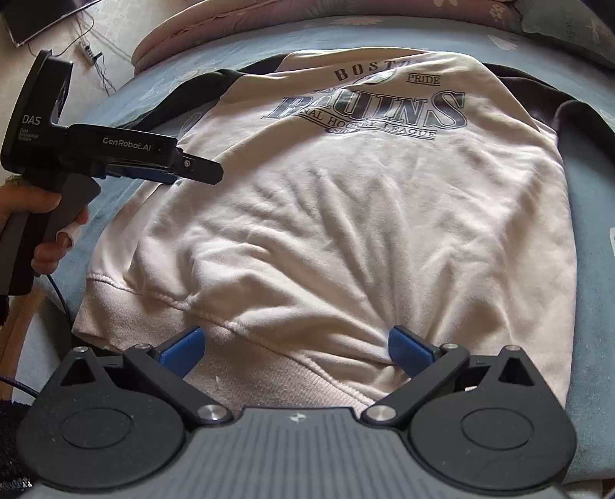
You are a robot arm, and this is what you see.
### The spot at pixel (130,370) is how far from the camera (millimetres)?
I'd say 74 millimetres.

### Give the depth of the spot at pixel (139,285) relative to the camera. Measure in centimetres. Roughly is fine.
About 20 centimetres.

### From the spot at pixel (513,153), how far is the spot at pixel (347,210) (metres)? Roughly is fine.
About 0.17 metres apart.

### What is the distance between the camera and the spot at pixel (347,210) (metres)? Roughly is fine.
It's about 0.20 metres away.

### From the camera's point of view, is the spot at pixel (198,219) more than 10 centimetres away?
yes

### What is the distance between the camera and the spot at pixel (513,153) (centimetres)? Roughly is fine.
About 19 centimetres from the camera.

